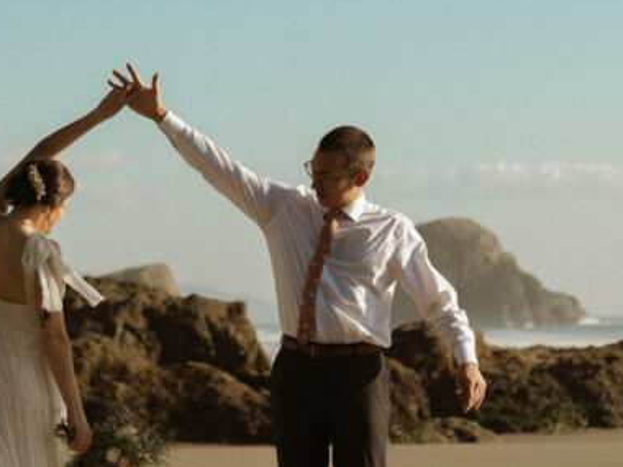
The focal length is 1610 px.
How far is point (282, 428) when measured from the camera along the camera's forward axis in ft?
20.2

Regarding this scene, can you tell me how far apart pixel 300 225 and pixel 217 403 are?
11.1 meters

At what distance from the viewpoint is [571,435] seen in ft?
61.4

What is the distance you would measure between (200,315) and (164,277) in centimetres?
5585

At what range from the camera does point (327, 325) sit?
5.95 metres

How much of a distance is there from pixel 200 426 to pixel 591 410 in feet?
17.1

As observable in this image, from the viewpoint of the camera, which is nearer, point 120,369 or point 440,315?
point 440,315

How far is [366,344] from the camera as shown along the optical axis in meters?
6.02

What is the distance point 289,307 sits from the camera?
20.0 feet

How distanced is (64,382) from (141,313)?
11701 millimetres

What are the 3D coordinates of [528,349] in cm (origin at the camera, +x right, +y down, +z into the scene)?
(283, 152, 2166)

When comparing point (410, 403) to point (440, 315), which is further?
point (410, 403)

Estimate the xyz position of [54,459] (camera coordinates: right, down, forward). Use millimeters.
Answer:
(-1021, 901, 6411)

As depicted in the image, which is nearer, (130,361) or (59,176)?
(59,176)

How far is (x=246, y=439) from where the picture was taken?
16.9 m

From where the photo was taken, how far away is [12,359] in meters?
6.34

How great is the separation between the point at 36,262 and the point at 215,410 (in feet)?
36.3

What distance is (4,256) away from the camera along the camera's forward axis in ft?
20.4

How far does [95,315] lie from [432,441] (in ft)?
12.7

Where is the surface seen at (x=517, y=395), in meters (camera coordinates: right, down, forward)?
(2.40, 1.90, 19.41)

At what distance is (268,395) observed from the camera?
57.6 ft
